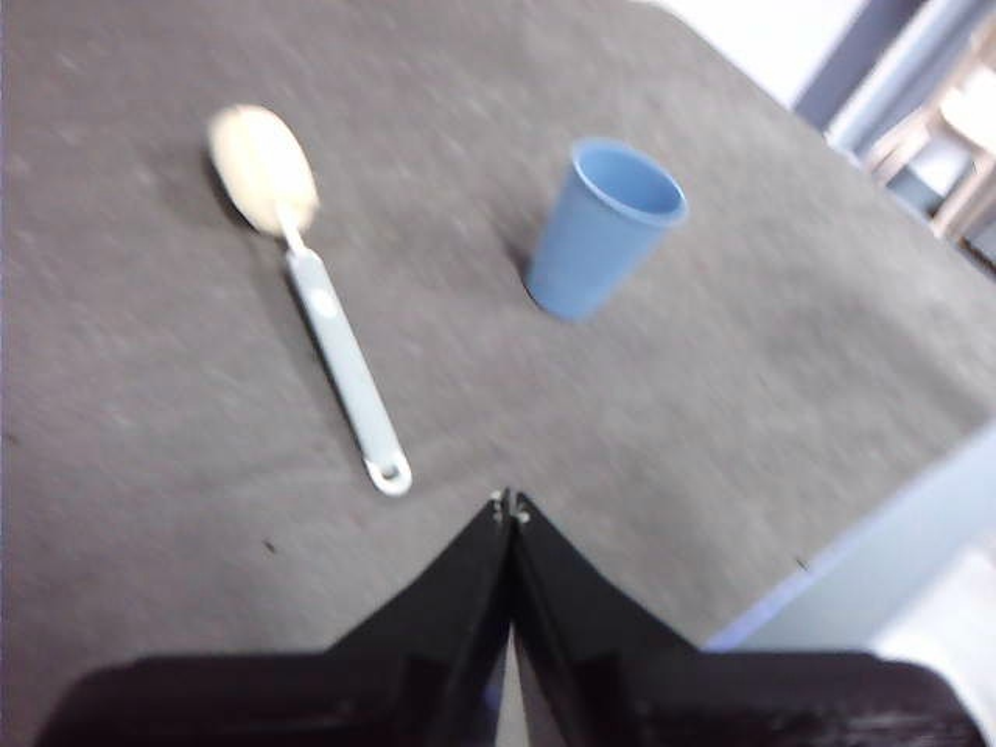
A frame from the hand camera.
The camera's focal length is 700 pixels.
Operator: If the handle were moved to the other side of the light blue cup, which way would it travel in the picture, left or right? Return JSON.
Robot: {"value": "right"}
Operator: Looking from the camera, on which side of the light blue cup would you fail to find the handle, left or right? Return JSON.
Robot: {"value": "right"}
